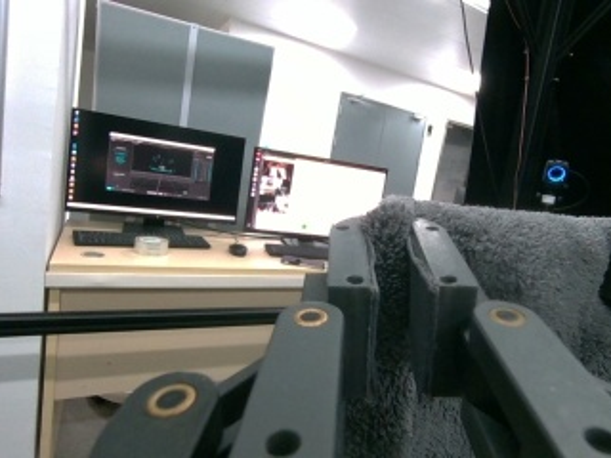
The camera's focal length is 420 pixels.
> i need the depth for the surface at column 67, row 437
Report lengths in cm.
Along the camera's viewing axis, the surface at column 67, row 437 is 155.5 cm out.
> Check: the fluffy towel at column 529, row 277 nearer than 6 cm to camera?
No
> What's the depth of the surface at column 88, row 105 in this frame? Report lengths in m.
The depth of the surface at column 88, row 105 is 1.725 m.
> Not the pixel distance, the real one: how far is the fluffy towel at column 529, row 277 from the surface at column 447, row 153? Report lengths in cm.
Going straight from the fluffy towel at column 529, row 277 to the surface at column 447, row 153 covers 590.1 cm.
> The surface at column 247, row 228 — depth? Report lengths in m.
From where the picture was taken, the surface at column 247, row 228 is about 1.776 m away.
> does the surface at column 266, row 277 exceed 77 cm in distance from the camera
Yes
